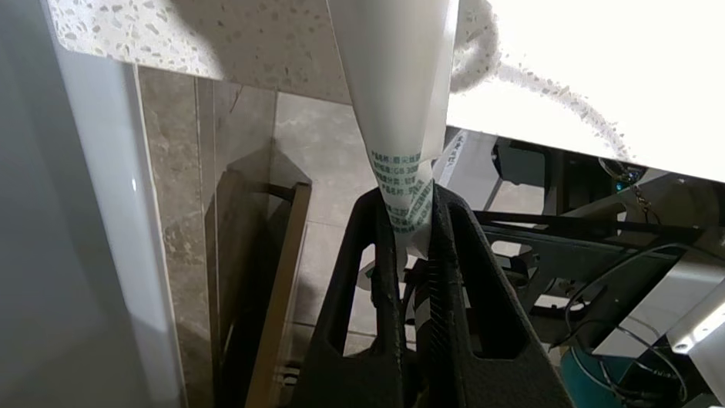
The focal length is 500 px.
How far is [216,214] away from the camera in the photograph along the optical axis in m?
0.744

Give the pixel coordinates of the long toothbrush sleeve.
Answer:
(399, 60)

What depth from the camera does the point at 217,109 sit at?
65.9 cm

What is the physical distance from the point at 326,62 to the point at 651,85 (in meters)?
0.149

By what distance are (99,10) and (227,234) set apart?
646mm

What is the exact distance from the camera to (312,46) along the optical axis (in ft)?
0.747

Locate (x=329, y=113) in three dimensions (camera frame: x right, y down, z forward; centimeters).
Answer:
(-8.4, -22.7, 128.4)

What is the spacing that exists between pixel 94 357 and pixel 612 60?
95.3 cm

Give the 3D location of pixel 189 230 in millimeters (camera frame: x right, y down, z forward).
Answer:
(-232, 37, 675)

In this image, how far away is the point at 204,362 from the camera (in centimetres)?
84.5

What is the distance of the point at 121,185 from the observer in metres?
0.596

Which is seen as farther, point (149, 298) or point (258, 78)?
point (149, 298)

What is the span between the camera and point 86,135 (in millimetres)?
550

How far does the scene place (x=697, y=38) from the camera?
0.213m

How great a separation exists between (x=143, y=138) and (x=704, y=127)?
535mm

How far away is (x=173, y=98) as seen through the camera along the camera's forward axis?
549 mm

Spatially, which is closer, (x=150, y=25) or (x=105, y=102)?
(x=150, y=25)
